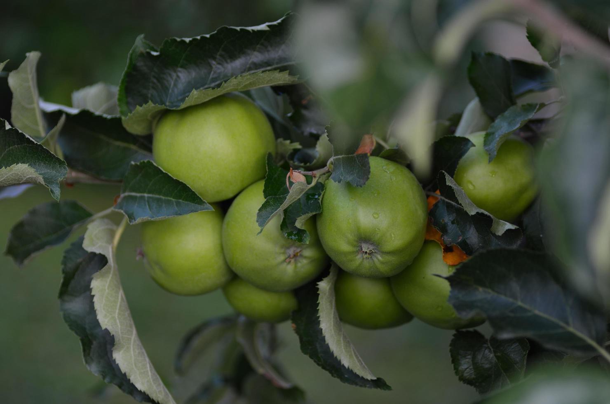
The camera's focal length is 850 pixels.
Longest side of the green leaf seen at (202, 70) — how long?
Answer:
It's 101 millimetres long.
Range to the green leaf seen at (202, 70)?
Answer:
Roughly 479 millimetres from the viewpoint.
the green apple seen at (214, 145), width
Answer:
About 69 millimetres, judging by the image.
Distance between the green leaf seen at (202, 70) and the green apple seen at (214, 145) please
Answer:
The distance is about 43 millimetres.
